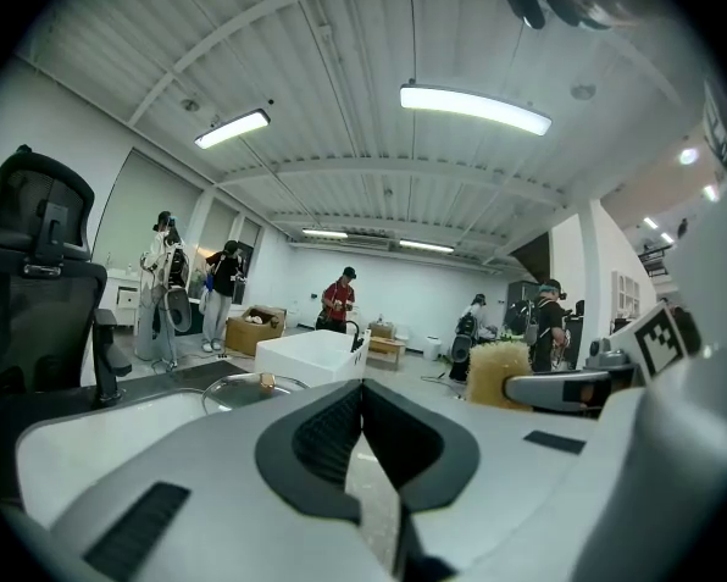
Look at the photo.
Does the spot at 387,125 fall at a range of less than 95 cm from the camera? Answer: No.
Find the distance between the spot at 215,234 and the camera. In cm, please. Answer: Roughly 303.2 cm.
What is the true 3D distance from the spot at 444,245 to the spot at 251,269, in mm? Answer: Roughly 4539 mm.
